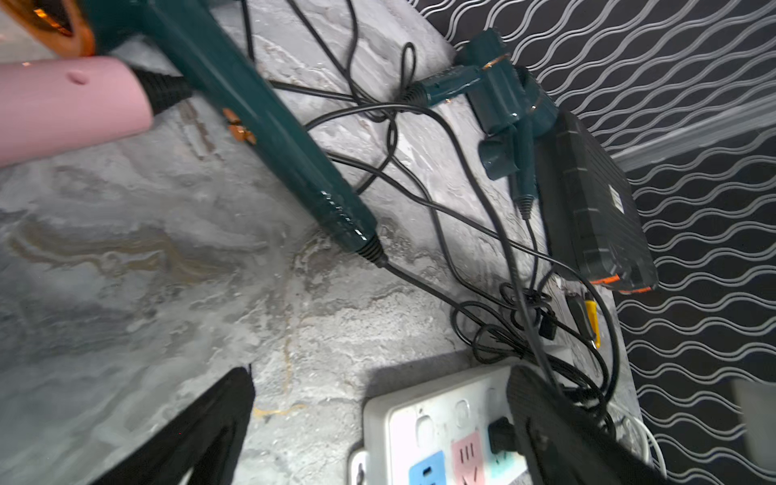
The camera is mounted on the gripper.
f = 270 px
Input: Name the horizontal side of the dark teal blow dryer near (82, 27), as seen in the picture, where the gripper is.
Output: right
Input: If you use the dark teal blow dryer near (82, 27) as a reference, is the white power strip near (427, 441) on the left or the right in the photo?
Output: right
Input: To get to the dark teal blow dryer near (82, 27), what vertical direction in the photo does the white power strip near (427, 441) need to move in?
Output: up
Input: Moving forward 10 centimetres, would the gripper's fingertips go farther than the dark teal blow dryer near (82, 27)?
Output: yep
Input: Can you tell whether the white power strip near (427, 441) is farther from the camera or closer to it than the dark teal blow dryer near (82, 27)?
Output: farther
